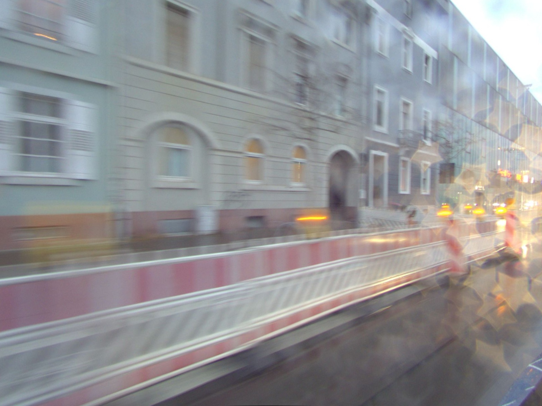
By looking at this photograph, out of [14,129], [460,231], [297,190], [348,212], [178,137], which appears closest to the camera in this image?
[460,231]

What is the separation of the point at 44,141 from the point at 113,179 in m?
1.89

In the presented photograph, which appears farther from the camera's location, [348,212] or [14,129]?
[348,212]

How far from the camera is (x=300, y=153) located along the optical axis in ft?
51.7

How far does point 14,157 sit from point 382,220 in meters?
12.2

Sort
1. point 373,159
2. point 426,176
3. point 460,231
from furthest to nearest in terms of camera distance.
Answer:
1. point 426,176
2. point 373,159
3. point 460,231

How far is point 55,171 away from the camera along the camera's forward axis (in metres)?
8.73

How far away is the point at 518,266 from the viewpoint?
958cm

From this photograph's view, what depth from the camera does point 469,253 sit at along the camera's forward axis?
20.9 ft

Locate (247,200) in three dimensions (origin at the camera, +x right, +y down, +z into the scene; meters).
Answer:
(-0.89, -0.10, 12.85)

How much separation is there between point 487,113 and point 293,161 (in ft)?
98.9

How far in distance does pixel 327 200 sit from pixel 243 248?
1165 cm

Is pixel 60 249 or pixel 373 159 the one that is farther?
pixel 373 159

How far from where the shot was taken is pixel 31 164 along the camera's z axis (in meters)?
8.38

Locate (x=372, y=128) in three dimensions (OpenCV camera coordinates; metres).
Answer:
(5.72, -4.04, 18.95)

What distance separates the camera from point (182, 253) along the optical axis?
8024 mm

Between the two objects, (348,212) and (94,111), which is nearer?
(94,111)

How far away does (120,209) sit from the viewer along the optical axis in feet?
31.6

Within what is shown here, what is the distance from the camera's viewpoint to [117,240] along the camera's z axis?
31.3 feet

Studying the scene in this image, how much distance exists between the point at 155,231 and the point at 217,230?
2132 millimetres

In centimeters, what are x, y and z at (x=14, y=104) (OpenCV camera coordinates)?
(-608, -224, 791)

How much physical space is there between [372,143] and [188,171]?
11570 millimetres

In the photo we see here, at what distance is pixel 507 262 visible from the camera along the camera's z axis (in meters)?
9.69
